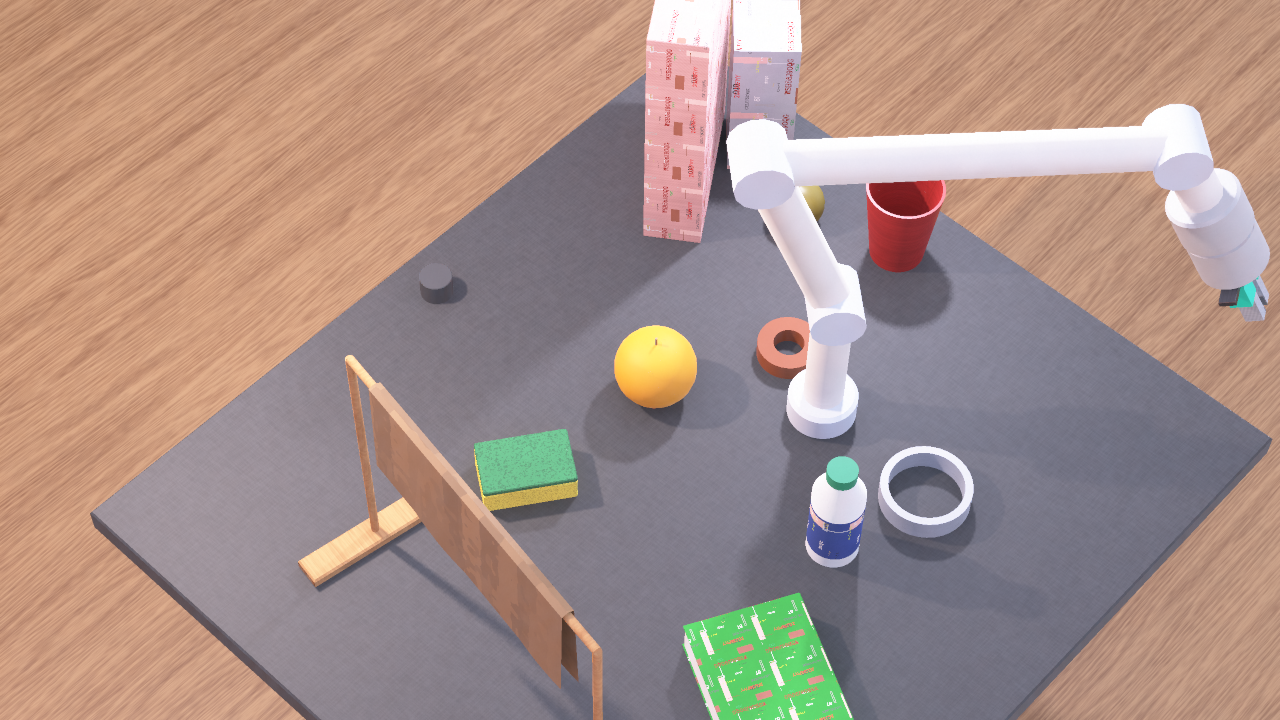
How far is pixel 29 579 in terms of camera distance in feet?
10.158

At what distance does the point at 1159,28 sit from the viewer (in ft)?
12.053

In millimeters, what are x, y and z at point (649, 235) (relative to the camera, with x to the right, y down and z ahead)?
(10, -133, 2591)

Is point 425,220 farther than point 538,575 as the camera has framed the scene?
Yes

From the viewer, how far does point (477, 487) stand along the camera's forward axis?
7.894 ft

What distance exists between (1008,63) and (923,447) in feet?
4.452

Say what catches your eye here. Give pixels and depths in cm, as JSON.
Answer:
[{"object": "bottle", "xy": [836, 514], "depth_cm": 228.0}, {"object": "sponge", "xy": [526, 469], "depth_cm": 237.8}]

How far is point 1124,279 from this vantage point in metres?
3.394

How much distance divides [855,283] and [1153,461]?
0.375 metres

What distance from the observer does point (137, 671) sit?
3.021 m

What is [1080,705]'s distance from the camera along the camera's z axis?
3005mm

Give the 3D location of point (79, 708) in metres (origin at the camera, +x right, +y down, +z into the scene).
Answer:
(-0.691, 0.429, 2.990)

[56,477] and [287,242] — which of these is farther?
[287,242]

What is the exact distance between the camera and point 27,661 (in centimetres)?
302.8

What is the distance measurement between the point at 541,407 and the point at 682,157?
0.961ft

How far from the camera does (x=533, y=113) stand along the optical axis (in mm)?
3563

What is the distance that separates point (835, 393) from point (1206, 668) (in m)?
0.889

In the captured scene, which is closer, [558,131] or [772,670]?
[772,670]
